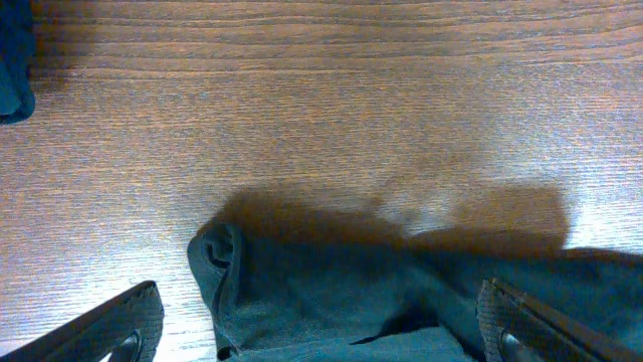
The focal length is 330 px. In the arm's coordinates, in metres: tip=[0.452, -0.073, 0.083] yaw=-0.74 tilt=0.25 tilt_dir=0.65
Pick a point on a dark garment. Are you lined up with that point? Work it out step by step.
Dark garment: pixel (345, 302)
Where the gripper would land: (313, 209)
Offset right in the image ≈ 0.018 m
Offset up in the image ≈ -0.050 m
Image right, in the arm's axes = (cos(yaw), sin(yaw)) = (cos(-0.74), sin(-0.74)) = (0.738, -0.674)
Image up, in the arm's axes = (-sin(yaw), cos(yaw)) = (0.674, 0.738)
Move = offset right * image right + offset up * image up = 0.018 * (0.738, -0.674) + (-0.050) * (0.674, 0.738) = (-0.020, -0.049) m
Target = tip + move = (0.452, -0.073) + (-0.020, -0.049) = (0.432, -0.122) m
Length of the move = sqrt((-0.020)^2 + (-0.049)^2) = 0.053 m
Lined up (within 0.02 m)? 0.053 >= 0.02, so no
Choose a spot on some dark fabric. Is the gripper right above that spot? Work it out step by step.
Dark fabric: pixel (18, 18)
Where the gripper would land: (313, 209)
Offset right in the image ≈ -0.129 m
Offset up in the image ≈ 0.092 m
Image right, in the arm's axes = (cos(yaw), sin(yaw)) = (cos(-0.74), sin(-0.74)) = (0.738, -0.674)
Image up, in the arm's axes = (-sin(yaw), cos(yaw)) = (0.674, 0.738)
Move = offset right * image right + offset up * image up = -0.129 * (0.738, -0.674) + 0.092 * (0.674, 0.738) = (-0.033, 0.155) m
Target = tip + move = (0.452, -0.073) + (-0.033, 0.155) = (0.419, 0.082) m
Length of the move = sqrt((-0.033)^2 + 0.155^2) = 0.158 m
Lined up (within 0.02 m)? 0.158 >= 0.02, so no
